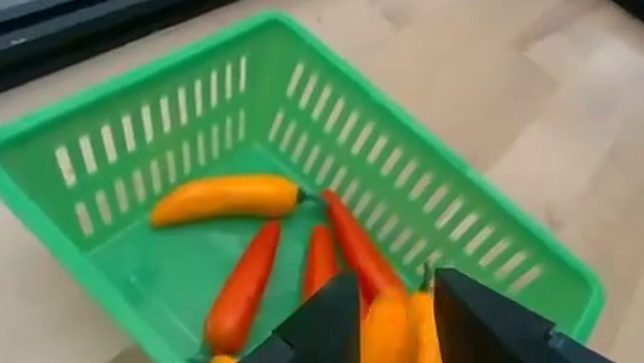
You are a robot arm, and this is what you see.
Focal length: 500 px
Q1. What is the distance between the camera and the spot at column 533, row 226?
A1. approx. 15.8 cm

Q2. Kindly provide the distance between the spot at column 70, row 168 and the spot at column 533, row 226.
A2. approx. 14.3 cm

Q3. which one is more distant the spot at column 521, row 194 or the basket at pixel column 284, row 162
A3. the spot at column 521, row 194

Q4. How far away does the spot at column 580, row 305 sit from the point where this was shot?
A4. approx. 14.8 cm

